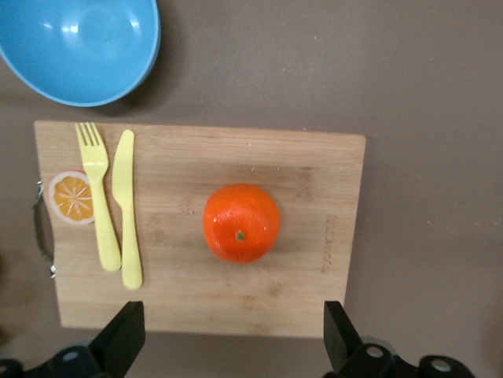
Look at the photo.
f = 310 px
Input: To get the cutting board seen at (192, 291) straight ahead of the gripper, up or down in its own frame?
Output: Down
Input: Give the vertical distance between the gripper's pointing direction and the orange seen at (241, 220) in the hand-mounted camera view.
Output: Up by 1.1 inches
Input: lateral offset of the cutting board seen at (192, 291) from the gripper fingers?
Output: Left by 2.3 inches
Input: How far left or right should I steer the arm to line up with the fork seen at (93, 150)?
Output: Left by 5.9 inches
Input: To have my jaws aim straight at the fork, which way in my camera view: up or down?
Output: Up
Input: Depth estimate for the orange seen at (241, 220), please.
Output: 10.6 inches
